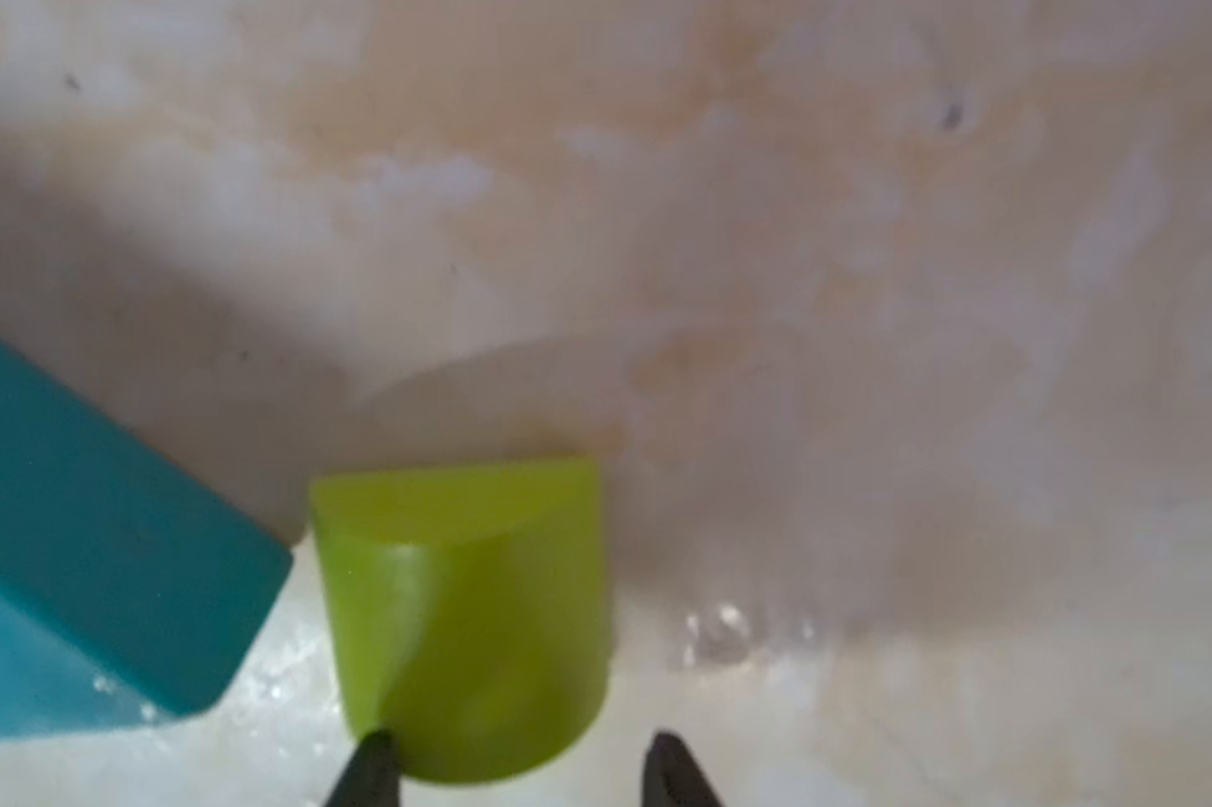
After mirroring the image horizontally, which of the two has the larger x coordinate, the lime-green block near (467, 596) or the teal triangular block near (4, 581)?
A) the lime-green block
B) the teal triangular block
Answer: B)
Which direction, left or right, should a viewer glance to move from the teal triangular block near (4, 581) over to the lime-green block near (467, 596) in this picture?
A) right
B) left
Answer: A)
